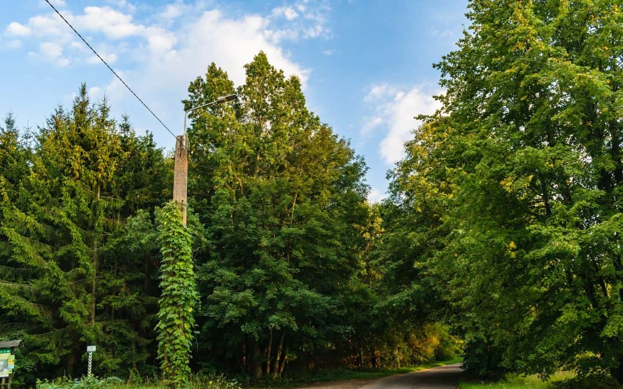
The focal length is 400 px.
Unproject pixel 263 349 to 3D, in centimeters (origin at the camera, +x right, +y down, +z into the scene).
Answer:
(-259, 833, 2155)

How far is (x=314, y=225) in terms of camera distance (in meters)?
18.7

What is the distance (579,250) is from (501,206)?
280cm

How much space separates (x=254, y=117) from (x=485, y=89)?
42.2 ft

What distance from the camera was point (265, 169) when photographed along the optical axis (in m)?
21.8

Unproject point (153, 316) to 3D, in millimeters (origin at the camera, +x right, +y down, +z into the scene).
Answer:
(-7504, 5768, 19016)

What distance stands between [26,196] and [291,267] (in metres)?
12.6

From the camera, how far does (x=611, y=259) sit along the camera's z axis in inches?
344

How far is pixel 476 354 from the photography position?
16.7 m

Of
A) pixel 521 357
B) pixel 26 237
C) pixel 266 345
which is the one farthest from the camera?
pixel 266 345

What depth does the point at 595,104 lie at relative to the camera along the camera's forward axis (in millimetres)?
9531

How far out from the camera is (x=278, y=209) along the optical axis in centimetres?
1909

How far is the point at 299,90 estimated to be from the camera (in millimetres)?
23000

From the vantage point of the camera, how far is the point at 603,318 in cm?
914

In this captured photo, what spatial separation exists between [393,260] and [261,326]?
7.40 m

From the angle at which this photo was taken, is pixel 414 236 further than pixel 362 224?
No

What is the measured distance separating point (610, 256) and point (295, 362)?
64.3 ft

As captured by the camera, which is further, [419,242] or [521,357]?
[419,242]

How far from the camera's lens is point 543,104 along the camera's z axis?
1005cm

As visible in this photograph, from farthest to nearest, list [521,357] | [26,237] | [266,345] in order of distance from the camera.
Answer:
[266,345] > [26,237] > [521,357]

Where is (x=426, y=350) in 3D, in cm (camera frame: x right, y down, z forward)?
(973, 1322, 3394)

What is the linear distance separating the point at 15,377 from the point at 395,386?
15.4 metres

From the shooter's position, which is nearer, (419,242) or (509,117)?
(509,117)
